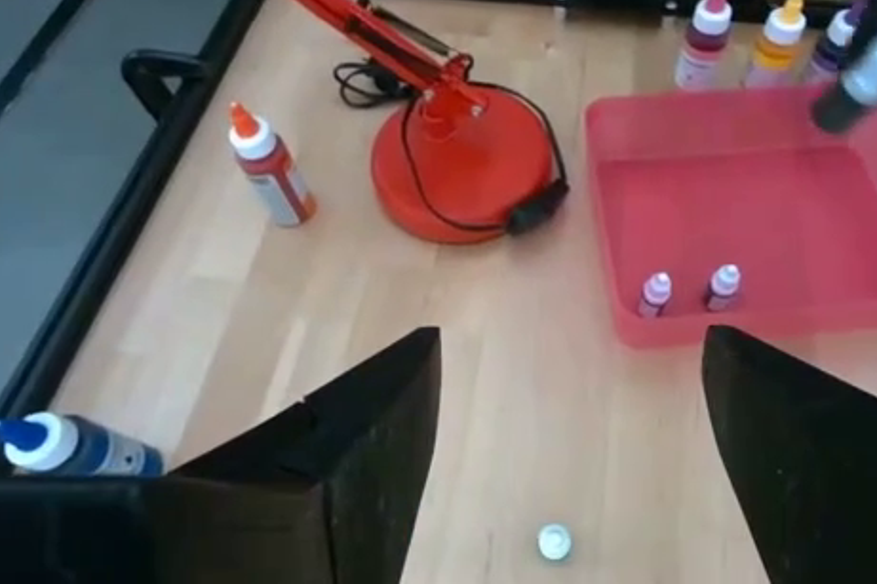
How far in front of the end effector tip, along its axis, is the orange-bodied bottle seen at column 265, row 162?
A. 53.9cm
B. 32.5cm
Answer: B.
Q: lateral offset of the orange-bodied bottle seen at column 265, row 162 from the end effector's fingertips.
A. 19.1cm to the left
B. 19.1cm to the right
Answer: A.
What's the forward offset of the white cap seen at column 552, row 535 from the fingertips along the tool axis?
A. 1.9cm
B. 17.5cm
C. 4.0cm
D. 8.4cm
Answer: B.
up or down in the picture so the gripper points at the white cap seen at column 552, row 535
A. down
B. up
Answer: A.
